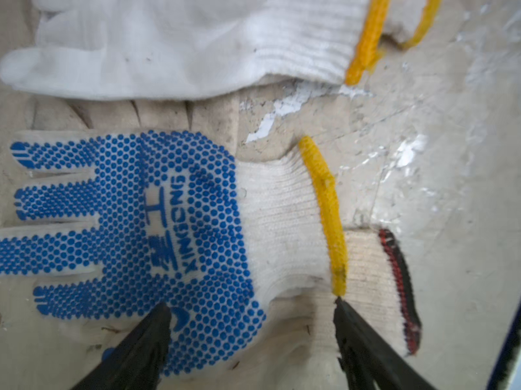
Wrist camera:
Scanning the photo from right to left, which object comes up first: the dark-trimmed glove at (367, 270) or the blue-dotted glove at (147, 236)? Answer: The dark-trimmed glove
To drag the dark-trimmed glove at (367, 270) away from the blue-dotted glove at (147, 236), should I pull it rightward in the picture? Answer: Yes
